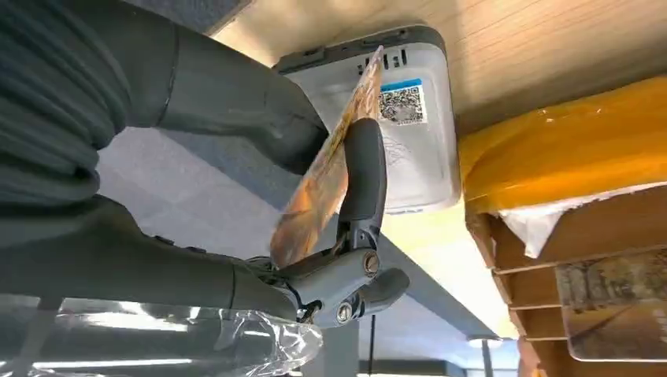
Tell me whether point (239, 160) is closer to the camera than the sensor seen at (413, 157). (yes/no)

No.

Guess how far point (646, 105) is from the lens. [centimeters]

13.7 centimeters.

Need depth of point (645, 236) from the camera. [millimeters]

137 millimeters.

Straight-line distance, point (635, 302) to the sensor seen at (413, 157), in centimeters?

10.9 centimeters.

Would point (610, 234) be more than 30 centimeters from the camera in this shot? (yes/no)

No.

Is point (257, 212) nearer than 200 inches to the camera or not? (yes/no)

Yes.

